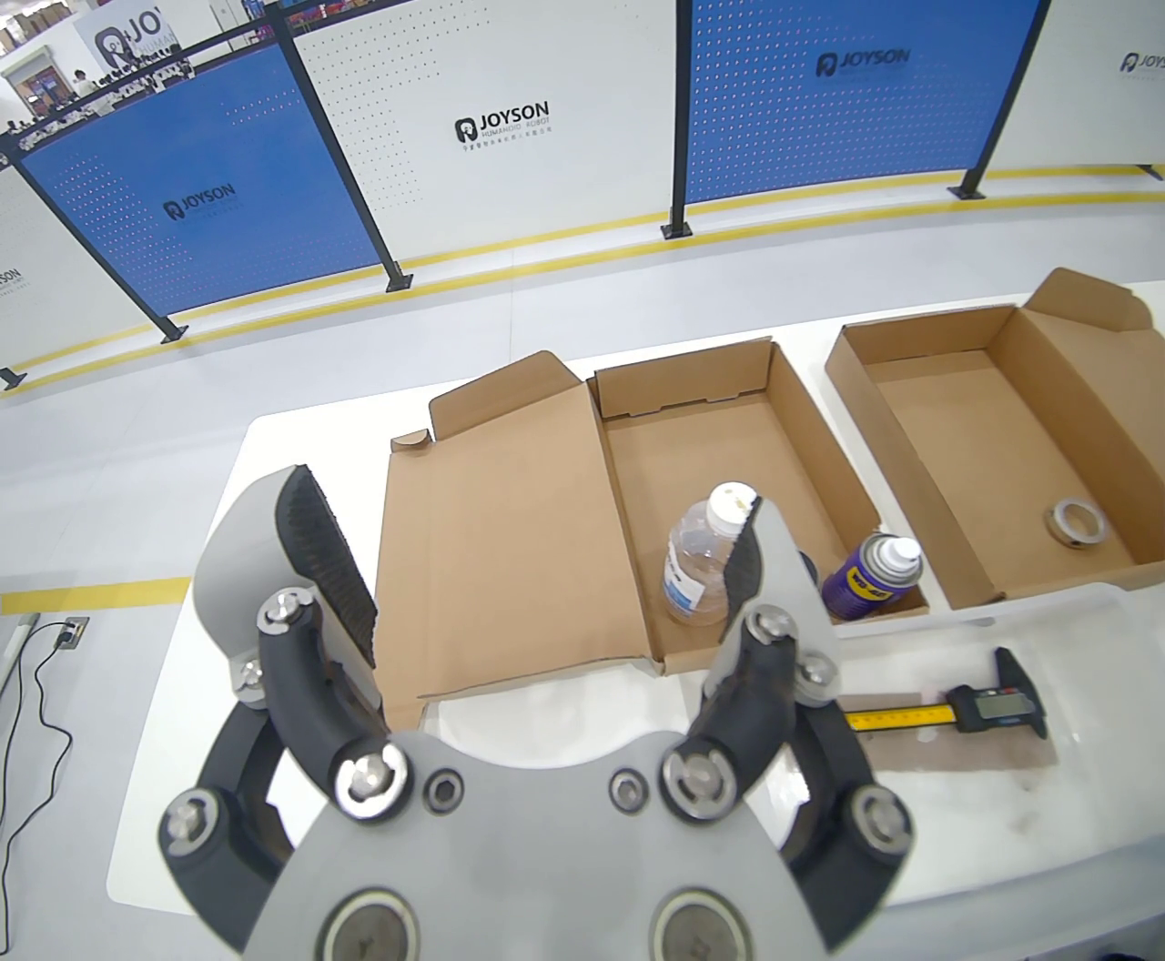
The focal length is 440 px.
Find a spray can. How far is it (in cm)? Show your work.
Location: (871, 577)
Edge pixels: (851, 555), (897, 600)
Apparent size = sqrt((897 - 851)^2 + (600 - 555)^2) = 64 px
True size ≈ 4.6 cm
Depth = focal length * true size / apparent size = 440 * 4.6 / 64 = 31.6 cm
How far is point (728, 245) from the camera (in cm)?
206.7
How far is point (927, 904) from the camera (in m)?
0.27
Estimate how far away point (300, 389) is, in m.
1.96
